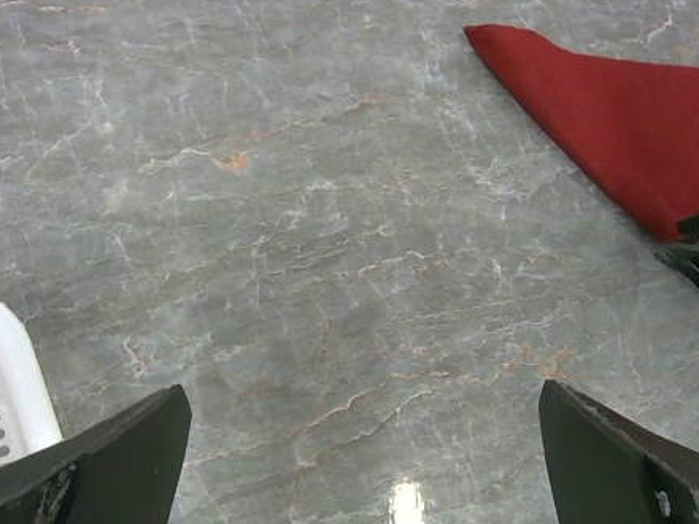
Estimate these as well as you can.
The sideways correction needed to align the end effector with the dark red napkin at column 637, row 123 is 0.21 meters to the right.
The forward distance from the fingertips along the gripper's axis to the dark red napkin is 0.35 meters.
